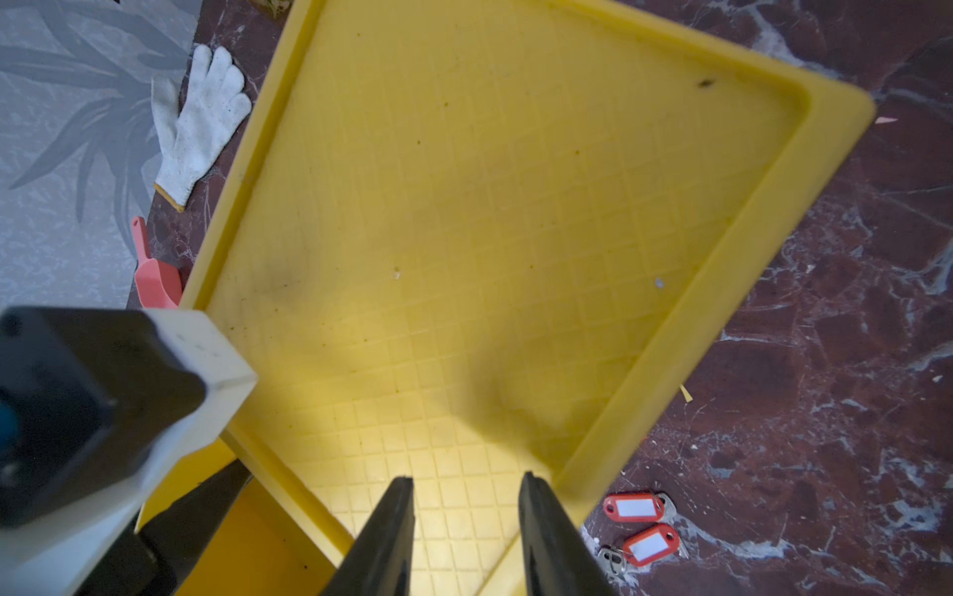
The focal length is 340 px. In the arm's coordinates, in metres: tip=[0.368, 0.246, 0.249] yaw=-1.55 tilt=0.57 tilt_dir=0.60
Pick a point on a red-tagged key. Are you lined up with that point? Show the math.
Red-tagged key: at (656, 543)
Going straight down, the gripper lands at: (485, 463)
Offset right in the picture ~ 0.091 m
Offset up in the picture ~ -0.144 m
Picture right, in the arm's axes = (cos(yaw), sin(yaw)) = (cos(-1.55), sin(-1.55)) = (0.021, -1.000)
Picture up, in the arm's axes = (-sin(yaw), cos(yaw)) = (1.000, 0.021)
Move = offset right * picture right + offset up * picture up = 0.091 * (0.021, -1.000) + (-0.144) * (1.000, 0.021) = (-0.142, -0.094) m
Target = tip + move = (0.368, 0.246) + (-0.142, -0.094) = (0.226, 0.152) m
Distance to move = sqrt((-0.142)**2 + (-0.094)**2) = 0.170 m
Lined up (within 0.02 m)? 0.170 >= 0.02, so no
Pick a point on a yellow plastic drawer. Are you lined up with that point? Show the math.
Yellow plastic drawer: at (521, 187)
Going straight down, the gripper lands at: (485, 463)
Offset right in the picture ~ 0.012 m
Offset up in the picture ~ 0.084 m
Picture right, in the arm's axes = (cos(yaw), sin(yaw)) = (cos(-1.55), sin(-1.55)) = (0.021, -1.000)
Picture up, in the arm's axes = (-sin(yaw), cos(yaw)) = (1.000, 0.021)
Move = offset right * picture right + offset up * picture up = 0.012 * (0.021, -1.000) + 0.084 * (1.000, 0.021) = (0.084, -0.010) m
Target = tip + move = (0.368, 0.246) + (0.084, -0.010) = (0.452, 0.236) m
Distance to move = sqrt(0.084**2 + (-0.010)**2) = 0.085 m
Lined up (within 0.02 m)? 0.085 >= 0.02, so no
